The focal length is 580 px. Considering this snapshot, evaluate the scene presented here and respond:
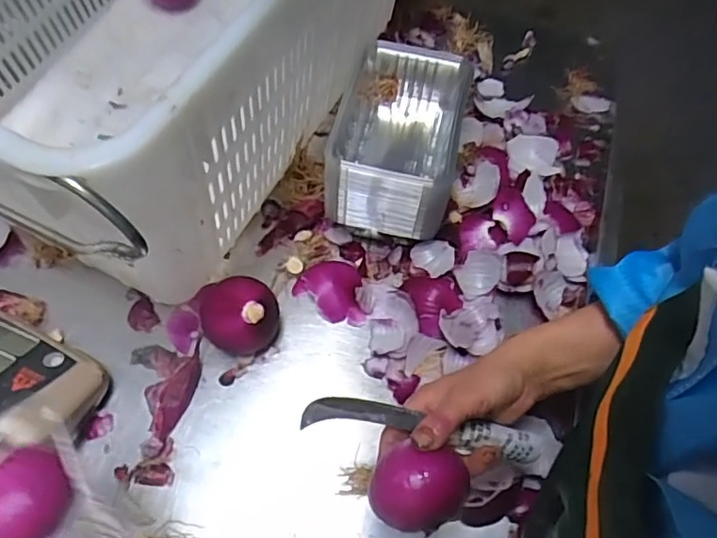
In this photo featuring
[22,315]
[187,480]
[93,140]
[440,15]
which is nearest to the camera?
[187,480]

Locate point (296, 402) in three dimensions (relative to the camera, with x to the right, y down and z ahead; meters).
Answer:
(-0.063, 0.135, 0.582)

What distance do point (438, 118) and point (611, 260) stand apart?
9.45 inches

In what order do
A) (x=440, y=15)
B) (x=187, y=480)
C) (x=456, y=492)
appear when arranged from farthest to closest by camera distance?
(x=440, y=15) > (x=187, y=480) > (x=456, y=492)

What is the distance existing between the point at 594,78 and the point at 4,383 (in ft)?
2.448

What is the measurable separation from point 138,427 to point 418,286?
31.5 cm

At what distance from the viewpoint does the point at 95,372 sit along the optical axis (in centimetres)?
54.4

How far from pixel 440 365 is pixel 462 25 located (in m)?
0.464

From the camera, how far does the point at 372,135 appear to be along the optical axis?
2.090 ft

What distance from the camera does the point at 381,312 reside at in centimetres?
61.2

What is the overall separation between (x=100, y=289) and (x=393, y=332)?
321mm

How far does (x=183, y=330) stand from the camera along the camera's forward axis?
60.5 cm

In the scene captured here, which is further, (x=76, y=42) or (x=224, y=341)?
(x=76, y=42)

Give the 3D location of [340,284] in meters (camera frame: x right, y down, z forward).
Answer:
(-0.020, 0.016, 0.629)

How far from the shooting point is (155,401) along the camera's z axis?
0.555m

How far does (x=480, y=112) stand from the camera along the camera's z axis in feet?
2.354

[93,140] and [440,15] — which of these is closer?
[93,140]

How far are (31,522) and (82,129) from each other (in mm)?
495

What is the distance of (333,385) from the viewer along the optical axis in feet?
1.937

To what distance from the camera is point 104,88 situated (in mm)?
741

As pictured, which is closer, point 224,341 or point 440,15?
point 224,341

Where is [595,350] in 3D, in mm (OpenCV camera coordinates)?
(184, 63, 452)

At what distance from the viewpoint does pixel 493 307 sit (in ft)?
1.962
